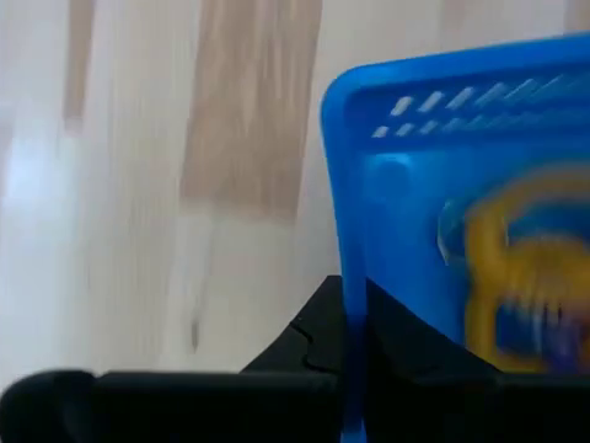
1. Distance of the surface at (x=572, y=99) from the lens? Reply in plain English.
4.1 inches from the camera.
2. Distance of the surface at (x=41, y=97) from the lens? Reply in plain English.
6.5 inches from the camera.
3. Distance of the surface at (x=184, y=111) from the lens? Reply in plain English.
6.2 inches from the camera.
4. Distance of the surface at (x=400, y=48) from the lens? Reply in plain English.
5.7 inches from the camera.
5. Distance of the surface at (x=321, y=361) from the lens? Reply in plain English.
2.4 inches from the camera.
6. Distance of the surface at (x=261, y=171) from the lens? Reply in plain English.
6.0 inches from the camera.
